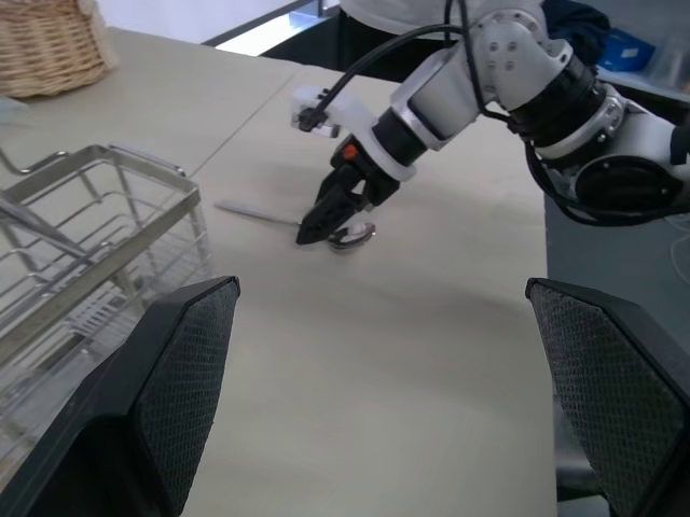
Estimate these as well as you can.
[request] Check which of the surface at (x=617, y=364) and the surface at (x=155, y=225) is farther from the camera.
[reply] The surface at (x=155, y=225).
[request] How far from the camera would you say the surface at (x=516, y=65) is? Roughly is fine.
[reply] ~28 cm.
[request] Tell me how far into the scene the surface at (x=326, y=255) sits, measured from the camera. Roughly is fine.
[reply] ~38 cm.
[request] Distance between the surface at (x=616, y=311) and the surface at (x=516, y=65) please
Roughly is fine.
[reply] ~25 cm.
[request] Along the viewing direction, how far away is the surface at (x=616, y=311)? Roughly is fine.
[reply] ~7 cm.
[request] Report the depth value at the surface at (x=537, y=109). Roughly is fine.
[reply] ~29 cm.
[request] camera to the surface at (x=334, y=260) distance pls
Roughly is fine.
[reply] ~38 cm.
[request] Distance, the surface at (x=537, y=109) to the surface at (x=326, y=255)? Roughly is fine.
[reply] ~20 cm.
